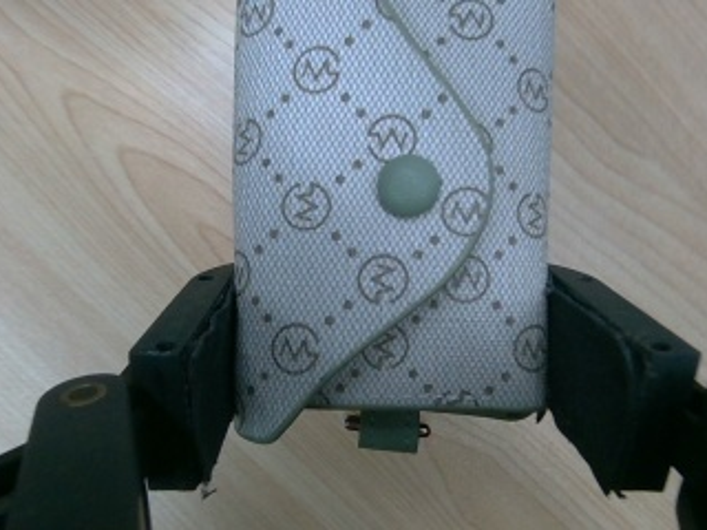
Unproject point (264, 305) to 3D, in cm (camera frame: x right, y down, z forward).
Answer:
(-1.4, 0.6, 7.5)

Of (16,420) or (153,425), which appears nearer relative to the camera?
(153,425)

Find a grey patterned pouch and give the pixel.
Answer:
[389,208]

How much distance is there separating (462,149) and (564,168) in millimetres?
120

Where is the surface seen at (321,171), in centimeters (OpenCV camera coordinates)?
(-0.5, -1.4, 7.4)

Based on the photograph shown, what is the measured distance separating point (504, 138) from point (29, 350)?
16.8 centimetres

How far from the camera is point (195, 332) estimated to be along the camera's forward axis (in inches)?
2.73

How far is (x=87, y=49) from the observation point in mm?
169

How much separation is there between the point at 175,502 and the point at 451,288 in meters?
0.138

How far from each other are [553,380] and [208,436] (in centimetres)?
5.8

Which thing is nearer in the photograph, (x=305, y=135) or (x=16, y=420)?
(x=305, y=135)

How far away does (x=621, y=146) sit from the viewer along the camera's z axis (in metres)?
0.177

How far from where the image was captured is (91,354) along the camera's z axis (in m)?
0.164

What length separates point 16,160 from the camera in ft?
0.545

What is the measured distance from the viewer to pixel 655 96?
0.586ft

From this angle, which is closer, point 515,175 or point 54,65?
point 515,175

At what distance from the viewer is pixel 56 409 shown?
0.061 m

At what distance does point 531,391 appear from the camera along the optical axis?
7.8 cm
